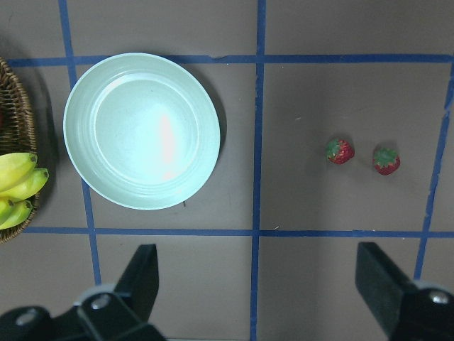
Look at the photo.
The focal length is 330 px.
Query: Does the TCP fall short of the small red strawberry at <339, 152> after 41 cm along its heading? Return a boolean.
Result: False
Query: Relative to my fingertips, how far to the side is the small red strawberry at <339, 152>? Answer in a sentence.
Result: The left/right gap between the gripper fingers and the small red strawberry at <339, 152> measures 4.5 in to the right.
